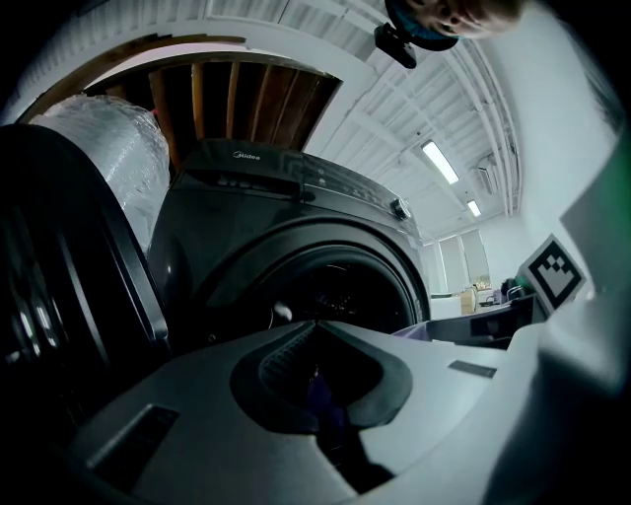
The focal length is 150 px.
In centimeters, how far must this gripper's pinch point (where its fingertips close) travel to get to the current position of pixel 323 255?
11.8

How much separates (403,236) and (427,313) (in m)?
0.203

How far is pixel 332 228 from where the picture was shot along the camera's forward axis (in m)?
0.236

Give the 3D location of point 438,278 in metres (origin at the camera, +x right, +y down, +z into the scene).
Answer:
(4.536, 1.034, 4.415)

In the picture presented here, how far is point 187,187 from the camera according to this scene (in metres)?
0.162

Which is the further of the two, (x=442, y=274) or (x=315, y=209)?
(x=442, y=274)

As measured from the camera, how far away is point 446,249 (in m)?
4.370

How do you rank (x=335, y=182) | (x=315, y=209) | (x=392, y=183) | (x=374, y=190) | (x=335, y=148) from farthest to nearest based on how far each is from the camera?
(x=392, y=183) → (x=335, y=148) → (x=374, y=190) → (x=335, y=182) → (x=315, y=209)

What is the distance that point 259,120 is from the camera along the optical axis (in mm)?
1216

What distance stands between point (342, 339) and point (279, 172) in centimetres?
24.0

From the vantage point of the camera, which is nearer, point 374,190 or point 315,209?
point 315,209

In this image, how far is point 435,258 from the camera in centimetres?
467.0

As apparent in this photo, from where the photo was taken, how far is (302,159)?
0.827 feet

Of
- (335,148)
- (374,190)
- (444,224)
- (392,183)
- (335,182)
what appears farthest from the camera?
(444,224)

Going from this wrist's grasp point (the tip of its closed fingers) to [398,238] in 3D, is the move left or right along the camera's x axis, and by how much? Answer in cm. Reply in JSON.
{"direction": "right", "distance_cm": 18.2}

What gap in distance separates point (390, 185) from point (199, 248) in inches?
131.07

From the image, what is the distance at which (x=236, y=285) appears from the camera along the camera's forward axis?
0.519 feet

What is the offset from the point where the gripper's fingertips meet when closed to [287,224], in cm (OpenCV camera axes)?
(-4.3, -8.9, 9.1)

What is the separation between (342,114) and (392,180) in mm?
1760

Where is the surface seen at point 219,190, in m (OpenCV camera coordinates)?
(-0.128, -0.081, 0.178)

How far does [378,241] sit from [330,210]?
0.384 ft

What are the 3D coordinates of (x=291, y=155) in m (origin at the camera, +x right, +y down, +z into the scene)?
(-0.039, -0.174, 0.246)

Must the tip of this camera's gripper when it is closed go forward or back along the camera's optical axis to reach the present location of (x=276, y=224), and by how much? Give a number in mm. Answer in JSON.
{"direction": "forward", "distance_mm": 84}

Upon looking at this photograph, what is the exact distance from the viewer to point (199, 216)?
0.159 m

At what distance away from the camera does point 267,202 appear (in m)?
0.199

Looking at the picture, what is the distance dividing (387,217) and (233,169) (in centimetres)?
31.4

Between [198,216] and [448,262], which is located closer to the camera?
[198,216]
